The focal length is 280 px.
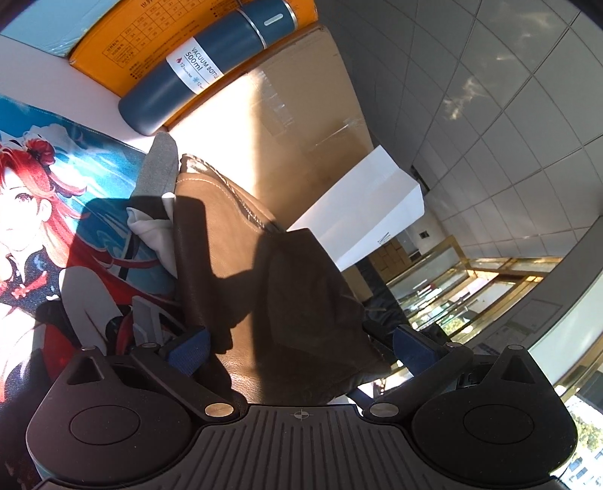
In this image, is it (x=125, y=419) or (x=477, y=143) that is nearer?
(x=125, y=419)

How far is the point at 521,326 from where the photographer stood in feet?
3.986

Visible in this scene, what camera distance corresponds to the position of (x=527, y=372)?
65 millimetres

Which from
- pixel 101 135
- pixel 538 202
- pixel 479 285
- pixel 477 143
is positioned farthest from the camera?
pixel 479 285

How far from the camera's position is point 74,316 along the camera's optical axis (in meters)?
0.094

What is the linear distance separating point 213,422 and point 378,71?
4.106 meters

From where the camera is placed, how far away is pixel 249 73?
12.27 inches

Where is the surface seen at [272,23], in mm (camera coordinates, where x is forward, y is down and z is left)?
(218, -248, 33)

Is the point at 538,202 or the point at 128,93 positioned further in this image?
the point at 538,202

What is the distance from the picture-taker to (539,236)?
6.790 ft

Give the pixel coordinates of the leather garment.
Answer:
[264, 287]

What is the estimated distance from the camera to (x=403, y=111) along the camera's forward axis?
3289 mm

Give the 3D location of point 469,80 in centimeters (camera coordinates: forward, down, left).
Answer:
(175.8, -156.4, -144.9)

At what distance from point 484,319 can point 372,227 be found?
2447mm

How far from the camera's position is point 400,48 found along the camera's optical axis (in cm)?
229.4

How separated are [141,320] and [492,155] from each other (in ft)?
9.839

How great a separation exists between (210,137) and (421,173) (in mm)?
4418

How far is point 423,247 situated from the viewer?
15.952 feet
